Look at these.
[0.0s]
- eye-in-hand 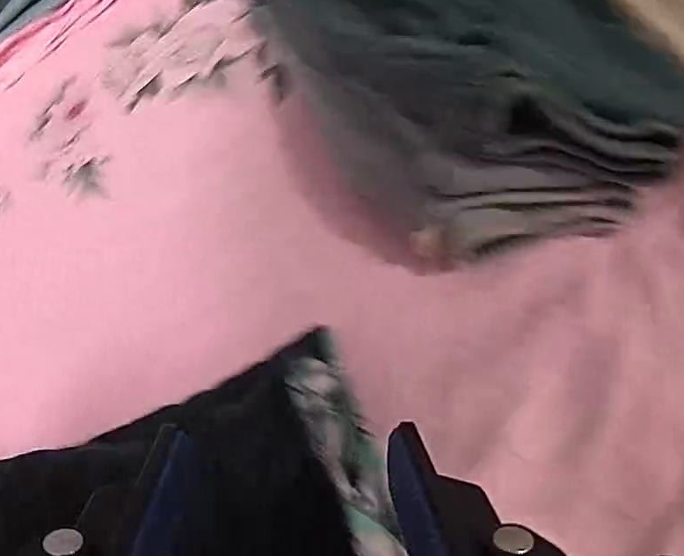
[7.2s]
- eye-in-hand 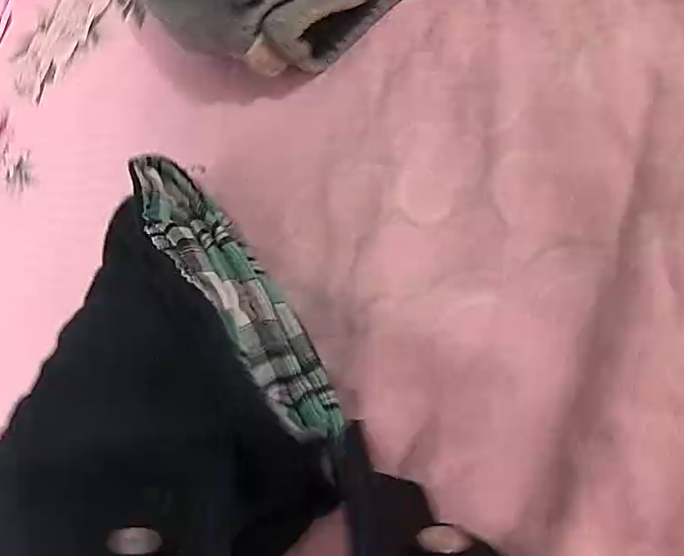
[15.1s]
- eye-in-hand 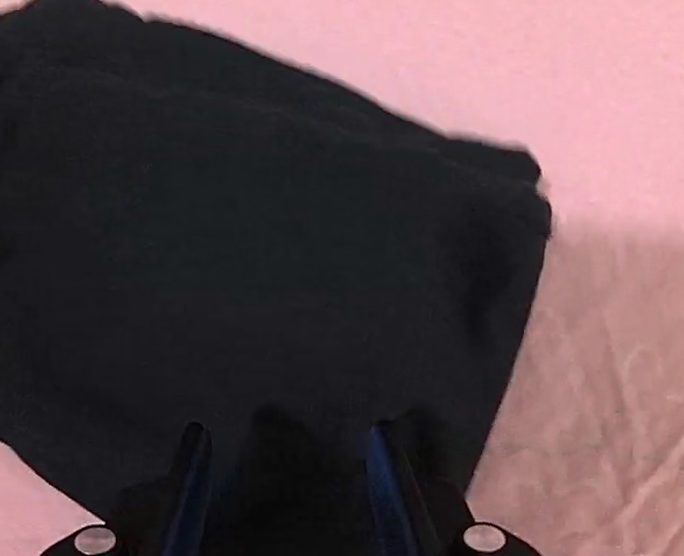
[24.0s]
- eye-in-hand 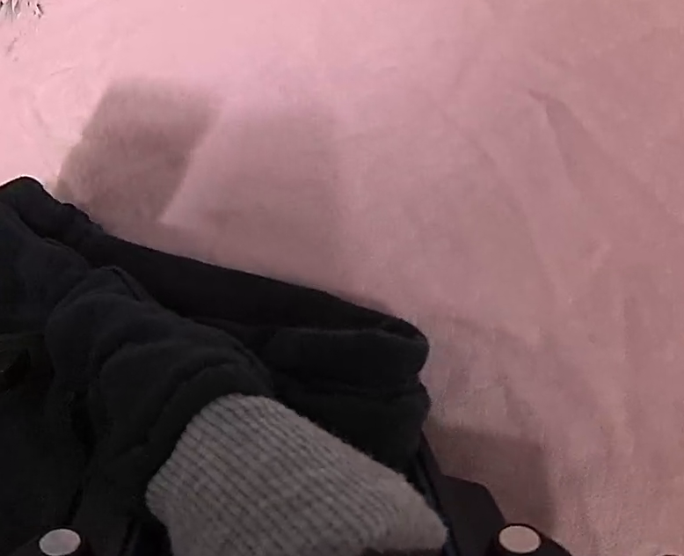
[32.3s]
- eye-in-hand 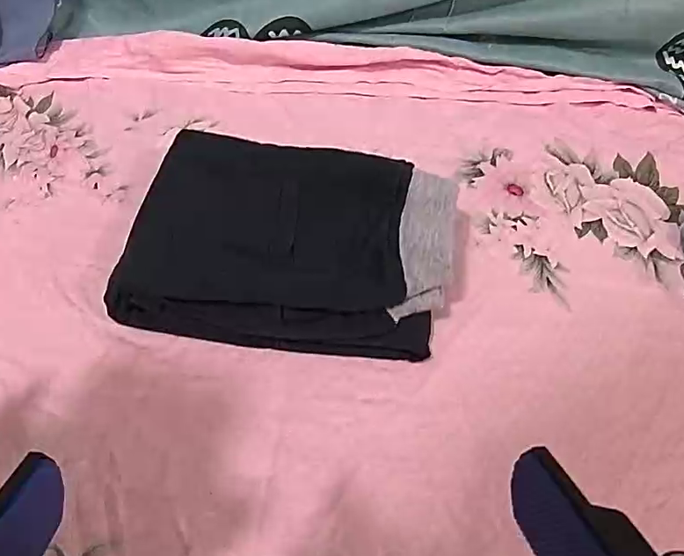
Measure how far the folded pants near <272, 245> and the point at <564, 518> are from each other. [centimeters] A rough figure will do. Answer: 30 cm
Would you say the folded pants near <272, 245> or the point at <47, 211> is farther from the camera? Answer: The point at <47, 211>
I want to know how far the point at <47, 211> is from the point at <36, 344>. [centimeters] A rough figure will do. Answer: 15 cm
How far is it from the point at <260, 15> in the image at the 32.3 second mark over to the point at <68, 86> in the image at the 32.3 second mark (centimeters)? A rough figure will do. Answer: 25 cm
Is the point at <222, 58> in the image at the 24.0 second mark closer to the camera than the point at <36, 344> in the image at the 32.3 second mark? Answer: Yes
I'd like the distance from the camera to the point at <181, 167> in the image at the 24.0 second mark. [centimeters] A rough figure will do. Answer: 21 cm
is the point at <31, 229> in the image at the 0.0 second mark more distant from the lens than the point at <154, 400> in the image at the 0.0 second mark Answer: Yes
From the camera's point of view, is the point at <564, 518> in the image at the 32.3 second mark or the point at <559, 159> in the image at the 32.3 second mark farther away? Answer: The point at <559, 159> in the image at the 32.3 second mark
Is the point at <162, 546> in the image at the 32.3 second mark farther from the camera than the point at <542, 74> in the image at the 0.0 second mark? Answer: Yes
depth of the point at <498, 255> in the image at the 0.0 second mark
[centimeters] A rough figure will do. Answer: 23 cm
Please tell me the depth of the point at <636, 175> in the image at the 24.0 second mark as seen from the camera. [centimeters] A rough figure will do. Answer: 12 cm
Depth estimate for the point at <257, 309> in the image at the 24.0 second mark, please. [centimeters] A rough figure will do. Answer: 15 cm
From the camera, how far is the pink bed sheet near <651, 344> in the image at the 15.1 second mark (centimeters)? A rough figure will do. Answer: 17 cm
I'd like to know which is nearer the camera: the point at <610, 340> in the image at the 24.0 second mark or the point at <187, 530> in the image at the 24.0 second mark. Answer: The point at <187, 530> in the image at the 24.0 second mark
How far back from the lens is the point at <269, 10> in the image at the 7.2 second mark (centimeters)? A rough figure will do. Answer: 19 cm
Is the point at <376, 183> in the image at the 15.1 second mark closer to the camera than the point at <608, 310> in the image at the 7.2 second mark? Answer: No
